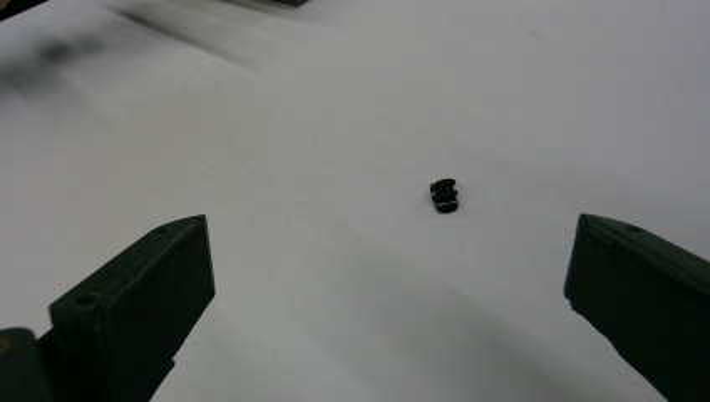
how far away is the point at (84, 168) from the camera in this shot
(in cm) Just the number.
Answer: 23.9
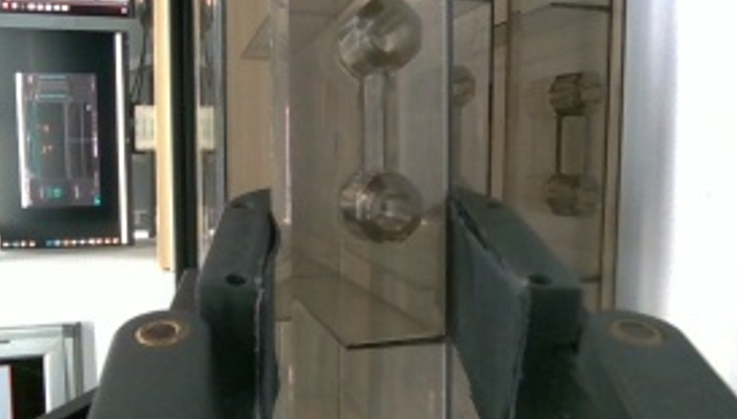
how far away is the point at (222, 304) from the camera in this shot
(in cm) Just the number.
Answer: 7.5
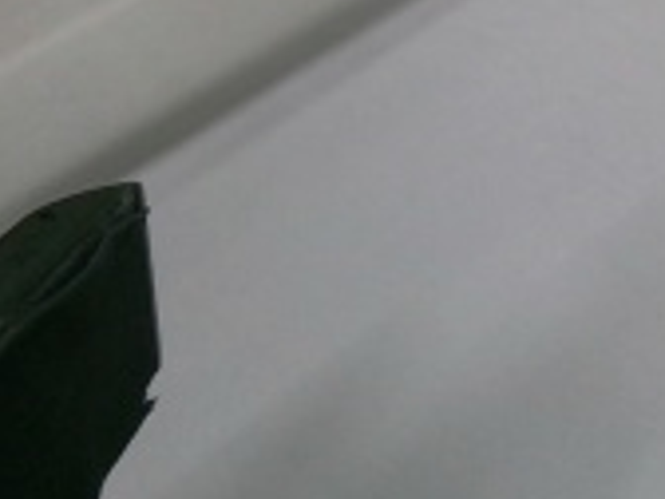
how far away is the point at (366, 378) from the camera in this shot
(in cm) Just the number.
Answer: 13.8
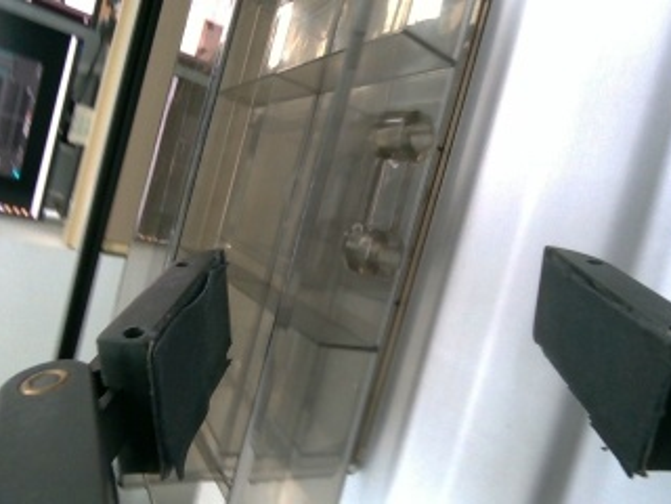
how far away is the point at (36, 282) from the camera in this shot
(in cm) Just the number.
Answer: 113.4
